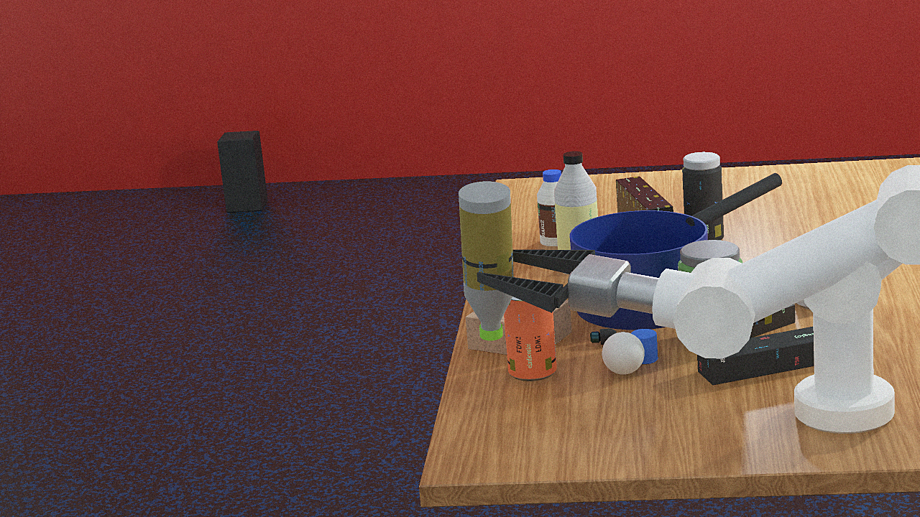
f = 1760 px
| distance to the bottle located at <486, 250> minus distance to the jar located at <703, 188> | -60 cm |
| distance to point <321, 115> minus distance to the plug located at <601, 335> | 303 cm |
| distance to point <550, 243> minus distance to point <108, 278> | -193 cm |
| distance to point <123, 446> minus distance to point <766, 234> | 90 cm |
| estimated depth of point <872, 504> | 324 cm |
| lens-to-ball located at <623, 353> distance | 233 cm |
